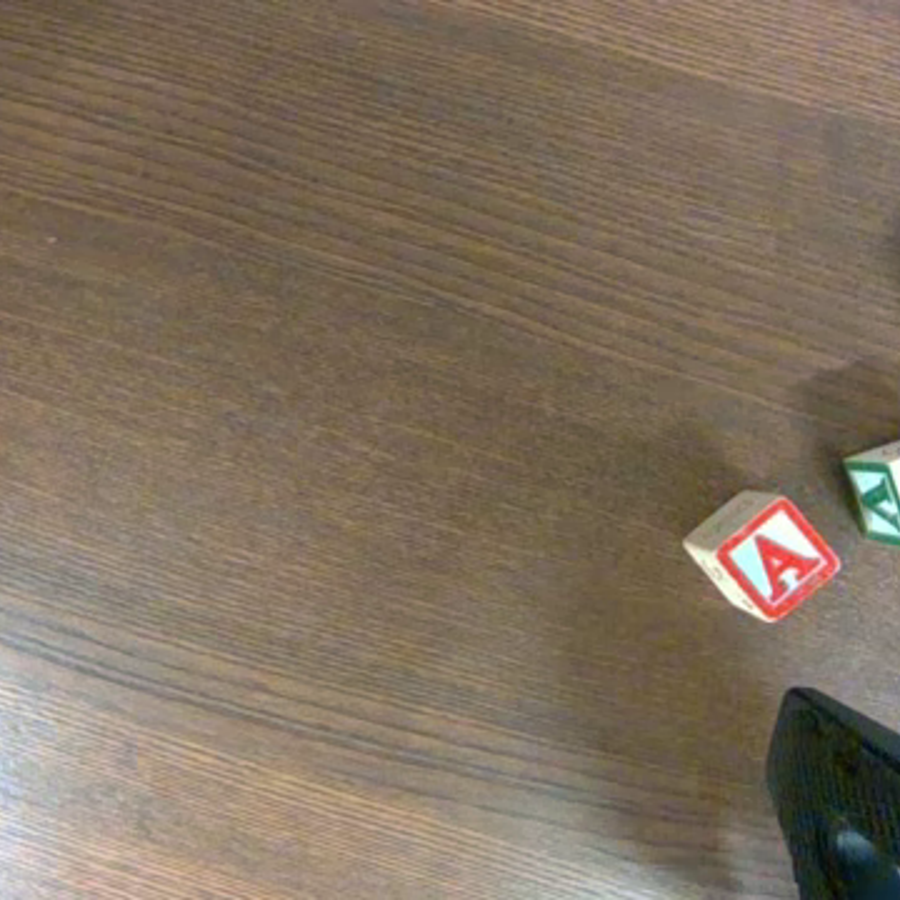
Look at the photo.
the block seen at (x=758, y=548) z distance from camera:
0.255 m
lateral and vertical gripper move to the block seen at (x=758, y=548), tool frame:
right by 0.120 m / down by 0.067 m
